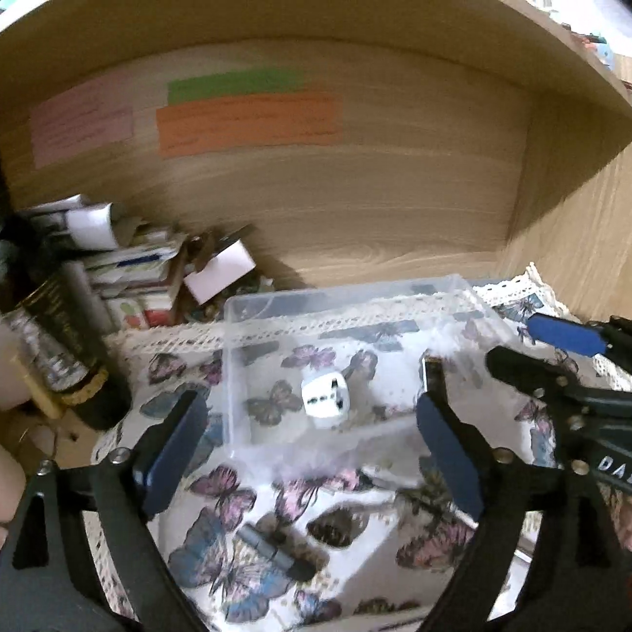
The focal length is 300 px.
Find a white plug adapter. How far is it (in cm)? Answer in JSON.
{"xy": [324, 397], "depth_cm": 23.8}
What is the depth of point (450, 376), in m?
0.294
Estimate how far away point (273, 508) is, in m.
0.190
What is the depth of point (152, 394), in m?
0.262
